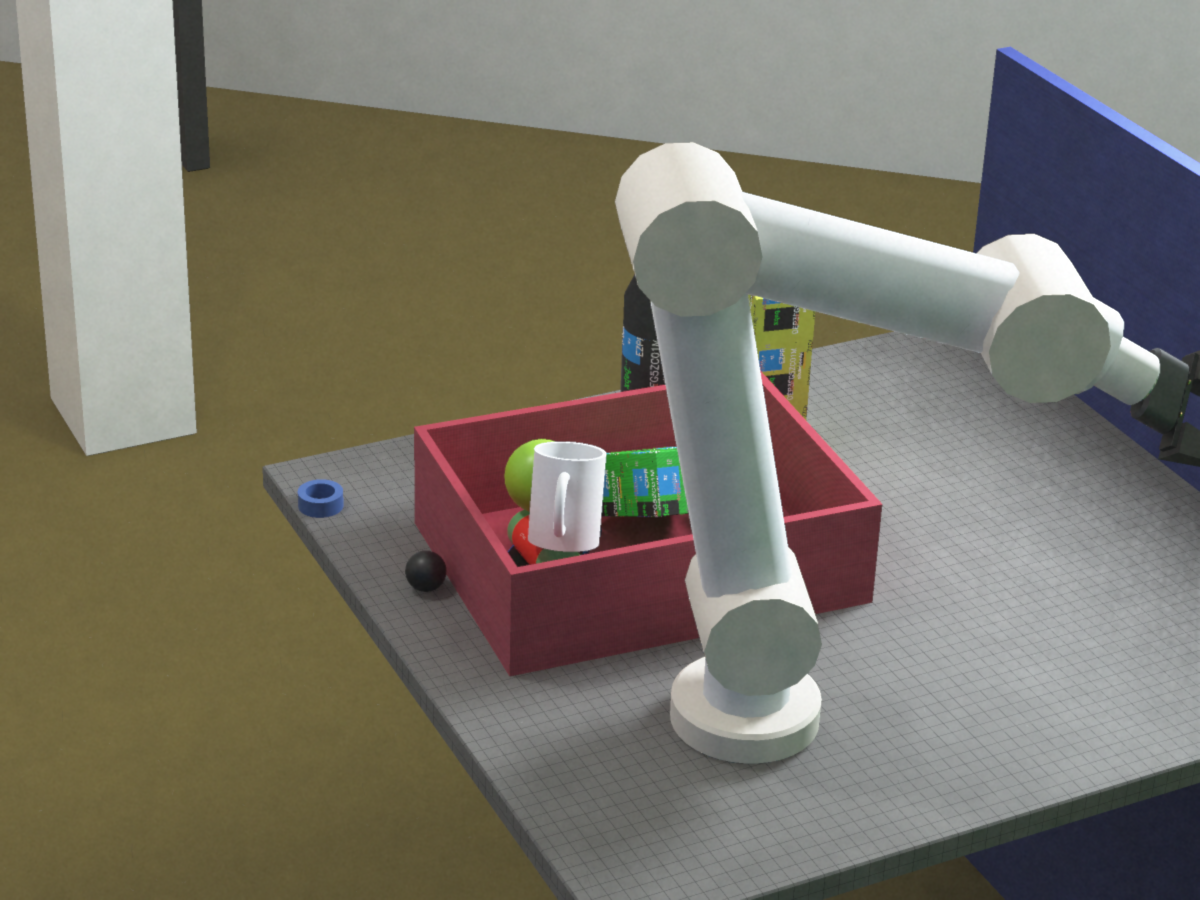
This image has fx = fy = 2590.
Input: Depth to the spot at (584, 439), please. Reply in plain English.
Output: The camera is 2.81 m from the spot at (584, 439).
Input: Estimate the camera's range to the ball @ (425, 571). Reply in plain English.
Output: Maybe 2.65 m.
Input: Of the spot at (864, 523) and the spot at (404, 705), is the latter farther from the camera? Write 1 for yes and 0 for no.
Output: 1
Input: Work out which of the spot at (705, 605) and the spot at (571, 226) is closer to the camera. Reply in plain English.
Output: It's the spot at (705, 605).
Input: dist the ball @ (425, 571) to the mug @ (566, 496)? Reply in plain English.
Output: Approximately 0.18 m.
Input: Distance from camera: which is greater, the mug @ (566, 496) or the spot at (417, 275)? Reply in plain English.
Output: The spot at (417, 275) is the farther one.
